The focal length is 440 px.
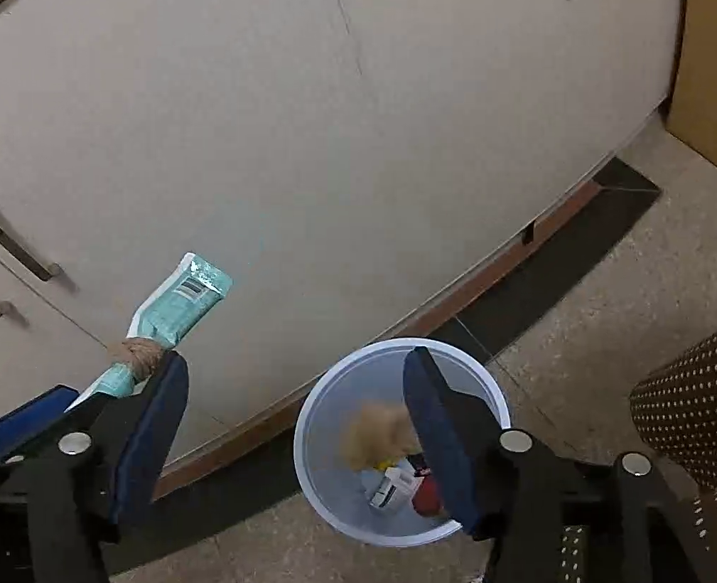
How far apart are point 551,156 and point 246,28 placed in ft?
1.890

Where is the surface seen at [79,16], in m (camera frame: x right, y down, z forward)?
(-0.184, -0.184, 0.209)

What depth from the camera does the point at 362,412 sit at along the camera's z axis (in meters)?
0.628

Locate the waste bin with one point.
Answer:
[327, 489]

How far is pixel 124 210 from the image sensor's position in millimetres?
336

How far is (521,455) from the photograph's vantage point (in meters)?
0.078

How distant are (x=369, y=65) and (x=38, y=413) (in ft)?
1.258

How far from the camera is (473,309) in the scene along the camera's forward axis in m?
0.819

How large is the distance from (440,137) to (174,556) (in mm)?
828

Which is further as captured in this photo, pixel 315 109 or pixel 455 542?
pixel 455 542

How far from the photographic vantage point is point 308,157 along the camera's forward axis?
41.2 cm

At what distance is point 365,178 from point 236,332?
245mm

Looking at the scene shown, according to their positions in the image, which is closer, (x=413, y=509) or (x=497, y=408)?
(x=497, y=408)

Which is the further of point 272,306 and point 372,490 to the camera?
point 372,490

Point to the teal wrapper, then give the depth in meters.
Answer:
(179, 306), 0.197 meters

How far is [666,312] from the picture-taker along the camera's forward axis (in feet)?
2.296

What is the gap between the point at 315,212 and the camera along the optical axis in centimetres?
46.8

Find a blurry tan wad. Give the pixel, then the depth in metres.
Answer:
(375,432), 0.647 metres

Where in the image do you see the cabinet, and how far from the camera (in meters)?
(293,92), 0.353 meters

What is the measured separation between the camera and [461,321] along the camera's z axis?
815 millimetres

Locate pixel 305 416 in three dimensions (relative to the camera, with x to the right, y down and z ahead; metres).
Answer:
(-0.060, 0.149, 0.504)
